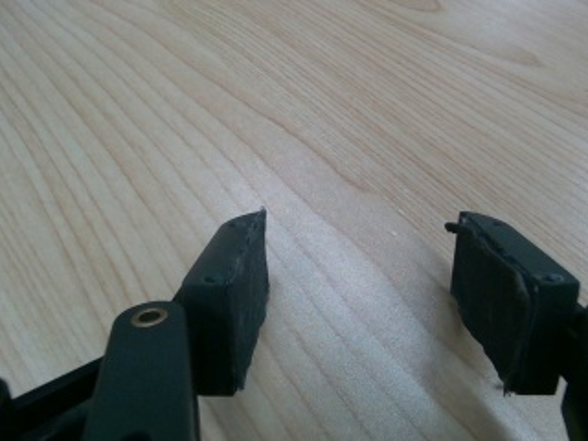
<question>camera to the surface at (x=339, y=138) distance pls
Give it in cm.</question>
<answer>13.7 cm</answer>
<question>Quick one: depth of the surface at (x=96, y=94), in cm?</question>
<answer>15.7 cm</answer>
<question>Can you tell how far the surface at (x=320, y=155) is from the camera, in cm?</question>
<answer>13.4 cm</answer>
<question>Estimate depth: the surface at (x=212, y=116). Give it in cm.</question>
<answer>14.7 cm</answer>
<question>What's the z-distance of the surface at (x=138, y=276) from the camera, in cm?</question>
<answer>11.6 cm</answer>
